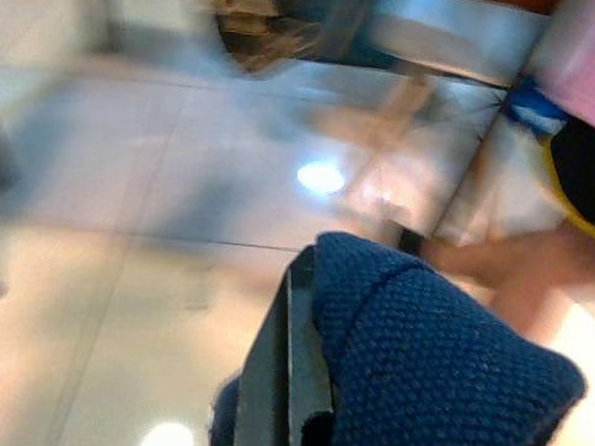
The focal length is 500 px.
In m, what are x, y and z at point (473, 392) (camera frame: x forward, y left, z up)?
(0.064, -0.022, -0.021)

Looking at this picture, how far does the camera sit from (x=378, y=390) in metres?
0.067

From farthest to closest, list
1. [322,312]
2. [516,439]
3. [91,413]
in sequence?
[91,413] → [322,312] → [516,439]

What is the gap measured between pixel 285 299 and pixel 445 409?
0.035 m

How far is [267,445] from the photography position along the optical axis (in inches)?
2.65

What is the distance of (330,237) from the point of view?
104 mm

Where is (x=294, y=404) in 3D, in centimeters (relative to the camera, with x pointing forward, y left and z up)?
(7.0, 0.0, -2.5)

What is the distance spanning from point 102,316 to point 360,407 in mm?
1009

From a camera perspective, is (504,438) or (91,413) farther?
(91,413)

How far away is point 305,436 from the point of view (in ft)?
0.220

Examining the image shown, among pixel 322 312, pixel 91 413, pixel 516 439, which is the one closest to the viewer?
pixel 516 439

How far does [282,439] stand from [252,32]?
0.648 meters

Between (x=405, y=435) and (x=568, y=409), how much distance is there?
22 mm

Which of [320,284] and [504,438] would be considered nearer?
[504,438]

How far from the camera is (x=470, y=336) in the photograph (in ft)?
0.230

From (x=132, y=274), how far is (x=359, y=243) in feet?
3.346

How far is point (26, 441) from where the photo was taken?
0.841 meters

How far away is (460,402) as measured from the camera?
0.208ft

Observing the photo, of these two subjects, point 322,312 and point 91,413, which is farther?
point 91,413

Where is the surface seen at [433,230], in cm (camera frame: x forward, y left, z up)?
(101.0, -27.5, -1.4)

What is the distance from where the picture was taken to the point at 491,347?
69 mm

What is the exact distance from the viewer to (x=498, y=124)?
81.1 centimetres
